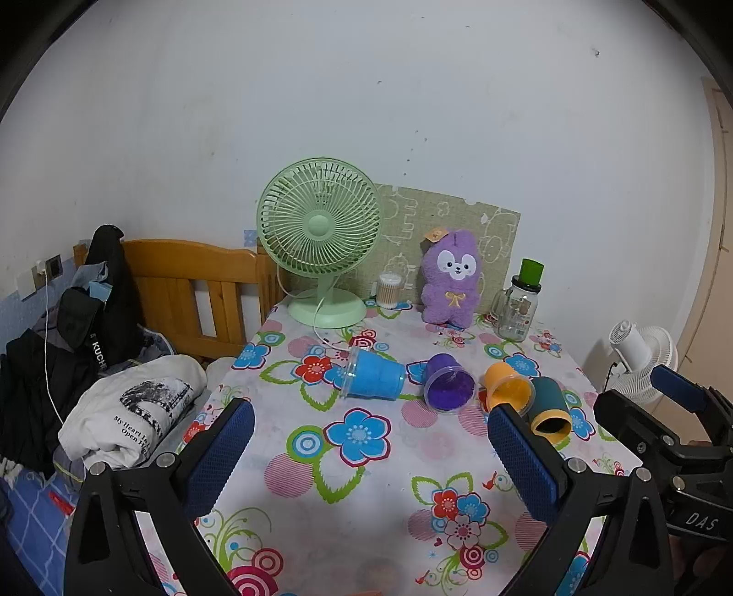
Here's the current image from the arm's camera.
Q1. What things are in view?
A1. Fans, cups, a plush toy, a bottle, clothes, a tablecloth.

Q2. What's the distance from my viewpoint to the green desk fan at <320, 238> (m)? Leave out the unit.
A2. 0.445

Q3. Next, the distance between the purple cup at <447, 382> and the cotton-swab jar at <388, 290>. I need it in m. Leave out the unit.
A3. 0.308

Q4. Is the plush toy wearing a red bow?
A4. No, its bow is yellow.

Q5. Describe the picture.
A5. A gripper reaches over a table with a floral cloth, holding several cups lying on their sides, a green fan, a plush toy and a bottle, with clothes piled to the left.

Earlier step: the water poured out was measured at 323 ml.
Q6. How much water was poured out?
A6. The water poured out was 323 ml.

